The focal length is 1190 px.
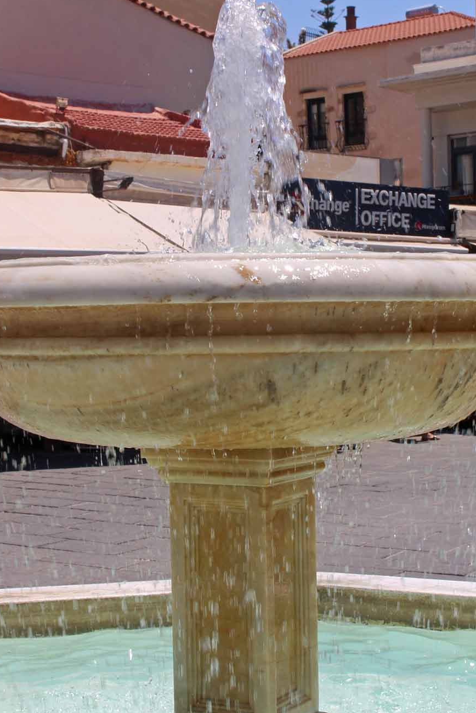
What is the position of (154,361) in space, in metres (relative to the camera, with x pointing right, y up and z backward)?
(-0.16, -0.01, -2.34)

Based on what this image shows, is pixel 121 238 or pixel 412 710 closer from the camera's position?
pixel 412 710

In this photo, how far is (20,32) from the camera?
1695 cm

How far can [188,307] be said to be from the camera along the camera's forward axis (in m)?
2.27

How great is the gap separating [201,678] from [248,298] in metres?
1.14

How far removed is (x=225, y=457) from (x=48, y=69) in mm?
15647

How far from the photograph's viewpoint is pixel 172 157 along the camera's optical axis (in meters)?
16.0

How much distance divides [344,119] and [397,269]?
3422cm

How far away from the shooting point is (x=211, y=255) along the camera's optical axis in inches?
90.8

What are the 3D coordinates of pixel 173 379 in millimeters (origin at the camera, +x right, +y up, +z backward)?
(-128, -45, -2359)

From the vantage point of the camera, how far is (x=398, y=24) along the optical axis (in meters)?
35.5

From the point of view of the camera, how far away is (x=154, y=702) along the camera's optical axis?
3687 mm

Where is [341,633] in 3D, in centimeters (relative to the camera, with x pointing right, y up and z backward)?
(39, -103, -451)

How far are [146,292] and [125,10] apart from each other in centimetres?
1722

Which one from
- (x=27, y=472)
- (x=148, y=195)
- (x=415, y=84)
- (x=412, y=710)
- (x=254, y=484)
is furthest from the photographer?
(x=415, y=84)

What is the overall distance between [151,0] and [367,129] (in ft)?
46.4

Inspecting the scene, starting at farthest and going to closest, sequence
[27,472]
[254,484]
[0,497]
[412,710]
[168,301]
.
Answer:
[27,472]
[0,497]
[412,710]
[254,484]
[168,301]

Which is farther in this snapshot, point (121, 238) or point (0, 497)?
point (121, 238)

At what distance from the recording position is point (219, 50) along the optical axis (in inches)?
192

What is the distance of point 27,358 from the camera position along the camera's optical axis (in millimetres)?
2478

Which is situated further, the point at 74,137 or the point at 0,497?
the point at 74,137

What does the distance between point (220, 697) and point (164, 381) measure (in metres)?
0.92

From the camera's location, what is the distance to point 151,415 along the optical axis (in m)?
2.44
